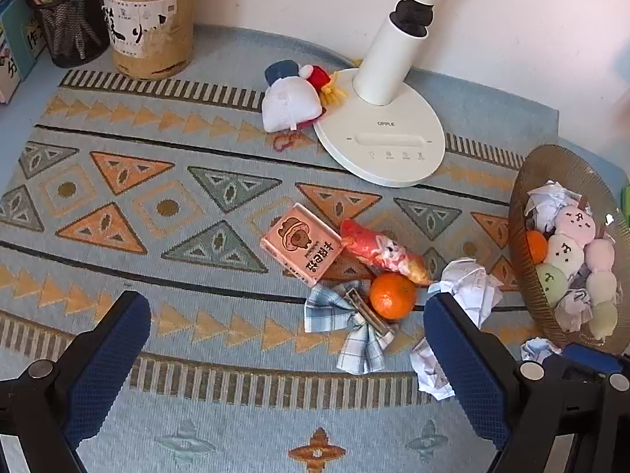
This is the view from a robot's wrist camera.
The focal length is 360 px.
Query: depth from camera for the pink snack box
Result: 10.9 inches or so.
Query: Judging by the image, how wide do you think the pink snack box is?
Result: Just about 2.2 inches.
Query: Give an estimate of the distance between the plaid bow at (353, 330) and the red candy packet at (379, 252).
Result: 2.6 inches
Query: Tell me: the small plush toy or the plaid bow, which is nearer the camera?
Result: Should be the plaid bow.
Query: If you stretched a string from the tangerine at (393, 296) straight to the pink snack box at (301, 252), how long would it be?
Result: 3.2 inches
